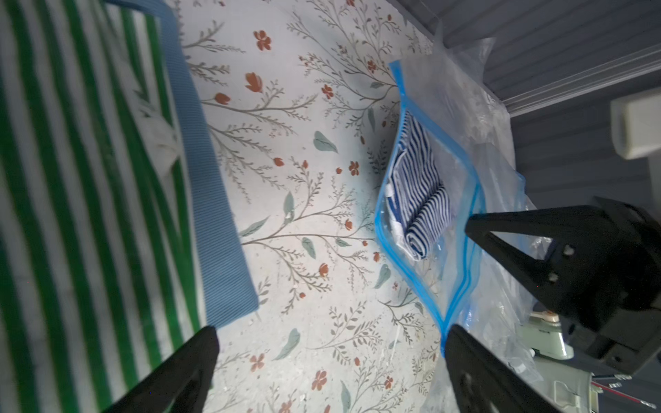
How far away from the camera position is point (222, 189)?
15.1cm

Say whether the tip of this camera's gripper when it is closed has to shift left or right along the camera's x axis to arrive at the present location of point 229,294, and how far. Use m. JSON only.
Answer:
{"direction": "left", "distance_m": 0.063}

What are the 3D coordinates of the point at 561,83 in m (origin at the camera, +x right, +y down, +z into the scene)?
(0.575, -0.286, 0.575)

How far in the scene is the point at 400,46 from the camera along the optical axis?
336 mm

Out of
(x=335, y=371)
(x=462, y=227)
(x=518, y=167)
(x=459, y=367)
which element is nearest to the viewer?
(x=459, y=367)

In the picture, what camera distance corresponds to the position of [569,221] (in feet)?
0.483

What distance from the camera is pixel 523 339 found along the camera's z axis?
20.61 inches

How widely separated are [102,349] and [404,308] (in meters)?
0.286

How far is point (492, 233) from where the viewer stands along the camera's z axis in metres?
0.191

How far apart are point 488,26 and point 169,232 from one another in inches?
22.84

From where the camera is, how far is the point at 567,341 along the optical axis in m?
0.144

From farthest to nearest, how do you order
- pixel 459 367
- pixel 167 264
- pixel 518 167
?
pixel 518 167 → pixel 167 264 → pixel 459 367

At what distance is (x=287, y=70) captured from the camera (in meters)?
0.217

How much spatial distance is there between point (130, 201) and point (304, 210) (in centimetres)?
13.2

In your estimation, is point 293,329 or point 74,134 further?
point 293,329

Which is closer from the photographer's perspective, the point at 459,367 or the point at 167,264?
the point at 459,367

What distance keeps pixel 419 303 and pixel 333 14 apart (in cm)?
35.2

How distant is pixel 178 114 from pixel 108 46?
1.62 inches

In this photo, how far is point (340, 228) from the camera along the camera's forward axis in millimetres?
243

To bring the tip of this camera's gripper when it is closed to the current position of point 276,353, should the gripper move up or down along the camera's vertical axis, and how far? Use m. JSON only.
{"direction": "down", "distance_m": 0.063}

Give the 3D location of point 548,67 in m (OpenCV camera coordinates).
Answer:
(0.501, -0.298, 0.531)

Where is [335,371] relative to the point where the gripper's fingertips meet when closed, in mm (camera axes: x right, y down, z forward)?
(6, 100, 130)

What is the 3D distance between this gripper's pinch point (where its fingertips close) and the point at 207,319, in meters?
0.082

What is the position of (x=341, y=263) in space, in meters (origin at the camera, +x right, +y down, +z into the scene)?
(0.012, 0.055, 0.240)

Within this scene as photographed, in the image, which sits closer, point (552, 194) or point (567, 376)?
point (567, 376)

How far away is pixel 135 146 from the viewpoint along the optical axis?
103 millimetres

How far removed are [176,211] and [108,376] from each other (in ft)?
0.224
